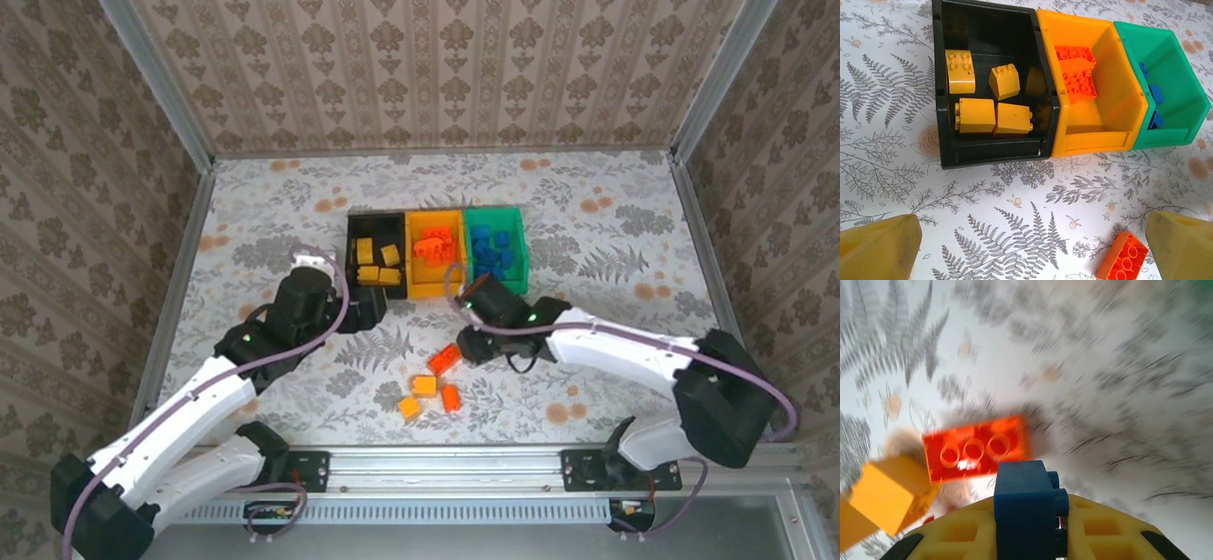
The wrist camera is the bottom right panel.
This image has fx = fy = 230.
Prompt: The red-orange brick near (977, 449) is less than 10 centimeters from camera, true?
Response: no

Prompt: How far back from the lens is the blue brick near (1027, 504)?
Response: Around 7.1 centimeters.

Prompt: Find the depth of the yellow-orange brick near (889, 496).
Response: It's roughly 13.8 centimeters from the lens.

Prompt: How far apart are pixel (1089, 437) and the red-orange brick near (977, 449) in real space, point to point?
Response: It comes to 7.0 centimeters.

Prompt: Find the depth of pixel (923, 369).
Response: It's roughly 16.6 centimeters from the lens.

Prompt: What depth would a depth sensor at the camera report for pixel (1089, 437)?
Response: 14.4 centimeters or so.

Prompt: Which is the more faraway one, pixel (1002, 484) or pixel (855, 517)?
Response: Pixel (855, 517) is farther.

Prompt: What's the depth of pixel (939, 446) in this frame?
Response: Close to 14.1 centimeters.

